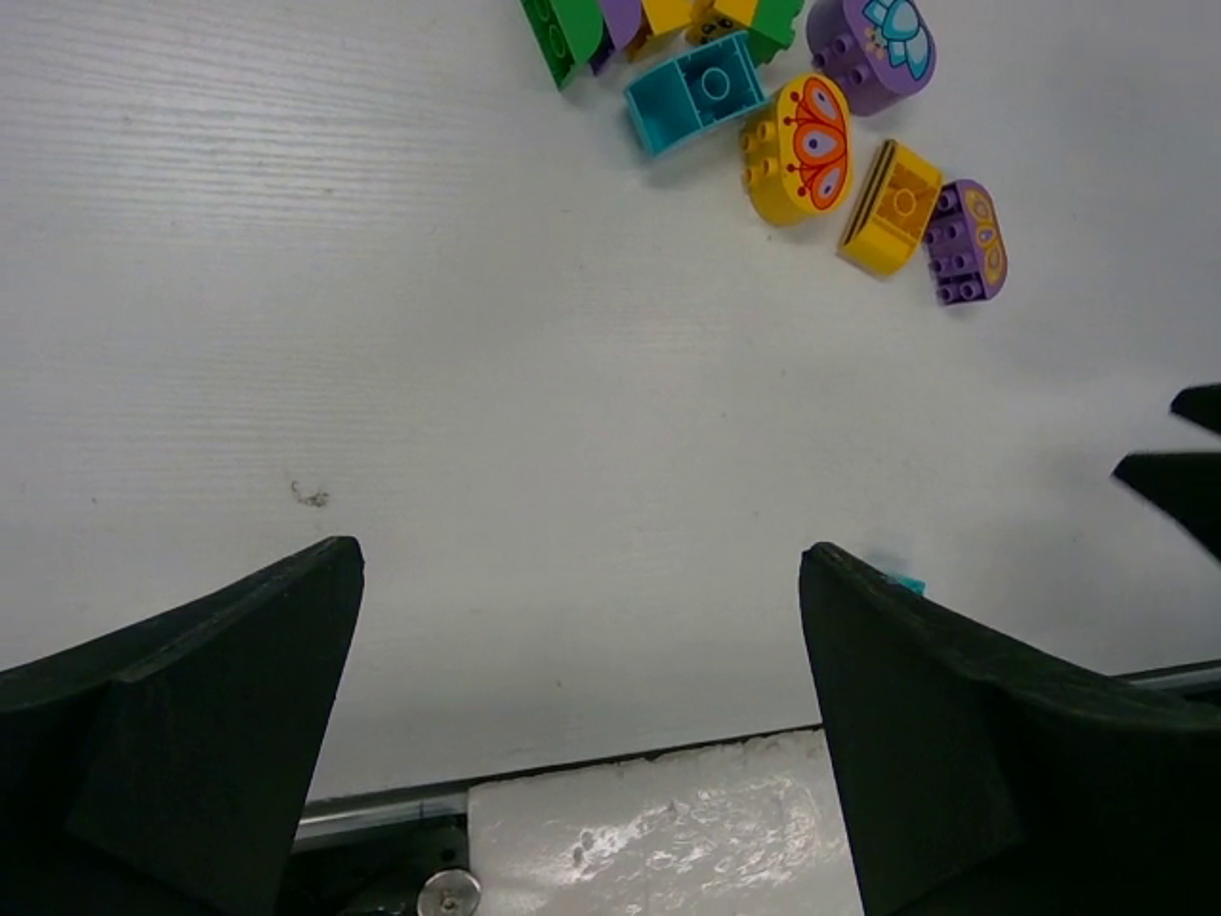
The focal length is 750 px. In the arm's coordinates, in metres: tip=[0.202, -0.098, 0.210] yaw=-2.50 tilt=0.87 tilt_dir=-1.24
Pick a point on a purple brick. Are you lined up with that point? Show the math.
Purple brick: pixel (874, 46)
Where the gripper would land, going straight down: (444, 477)
Gap right in the picture ~ 0.195 m
Gap up in the picture ~ 0.201 m
Picture right, in the arm's axes = (cos(yaw), sin(yaw)) = (cos(-2.50), sin(-2.50)) = (-0.801, -0.598)
Picture up, in the arm's axes = (-sin(yaw), cos(yaw)) = (0.598, -0.801)
Move = gap right * picture right + gap up * picture up = 0.195 * (-0.801, -0.598) + 0.201 * (0.598, -0.801) = (-0.036, -0.278) m
Target = tip + move = (0.202, -0.098) + (-0.036, -0.278) = (0.166, -0.376) m
Length of the move = sqrt((-0.036)**2 + (-0.278)**2) = 0.280 m
Lined up (within 0.02 m)? 0.280 >= 0.02, so no
